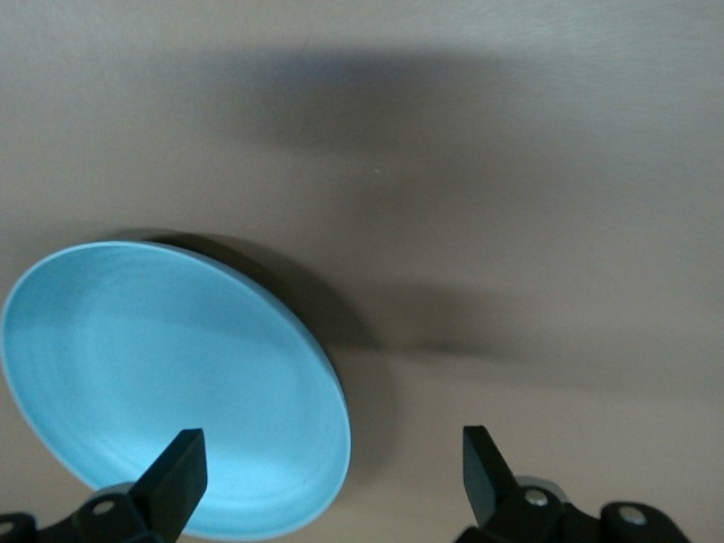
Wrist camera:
In this picture, how far from the camera is the blue plate located at (137,344) in mm? Digits only.
247
which way to nudge the arm for the blue plate located at (137,344), left or right
left
